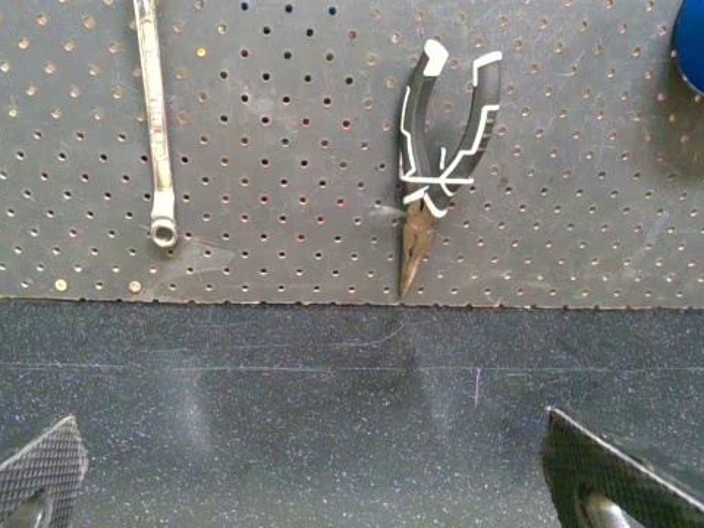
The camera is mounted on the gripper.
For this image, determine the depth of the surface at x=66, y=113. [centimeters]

27.6 cm

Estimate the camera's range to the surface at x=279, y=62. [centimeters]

28.5 cm

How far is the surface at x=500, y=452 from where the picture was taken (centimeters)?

27.1 cm

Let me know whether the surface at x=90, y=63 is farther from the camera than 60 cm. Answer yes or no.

No

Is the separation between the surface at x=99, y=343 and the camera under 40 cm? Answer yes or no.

Yes

